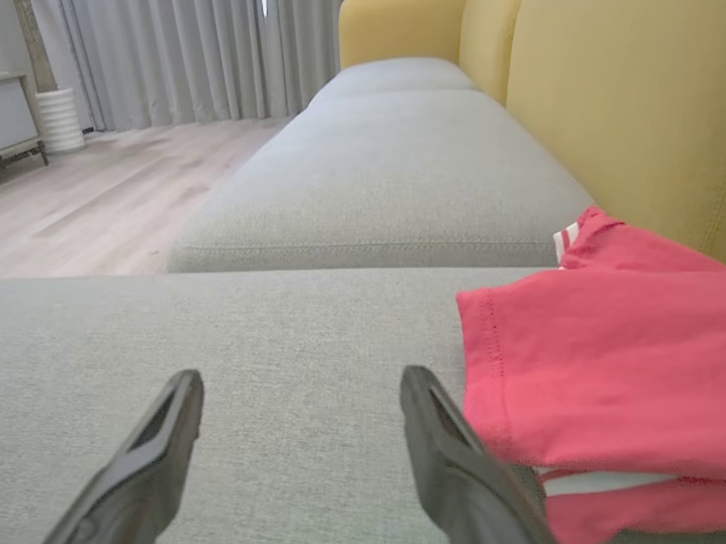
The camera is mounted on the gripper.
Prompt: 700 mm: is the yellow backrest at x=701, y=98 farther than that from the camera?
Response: nope

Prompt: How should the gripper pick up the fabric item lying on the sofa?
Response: It should pinch a raised fold or loose edge of the cloth gently and lift it slowly.

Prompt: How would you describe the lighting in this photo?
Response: The scene is brightly and evenly lit, with soft shadows.

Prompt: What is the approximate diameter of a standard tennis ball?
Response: About 6.7 centimetres

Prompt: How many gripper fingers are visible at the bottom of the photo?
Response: Two fingers

